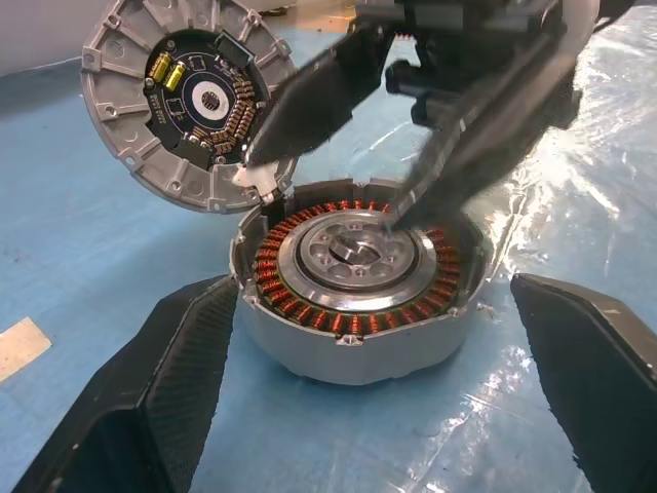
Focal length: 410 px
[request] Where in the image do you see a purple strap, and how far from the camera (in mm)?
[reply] I can't answer that: there isn't a purple strap in the photo.
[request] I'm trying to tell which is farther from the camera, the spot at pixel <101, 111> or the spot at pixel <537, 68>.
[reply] The spot at pixel <101, 111>.
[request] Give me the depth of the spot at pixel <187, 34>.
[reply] About 155 mm.
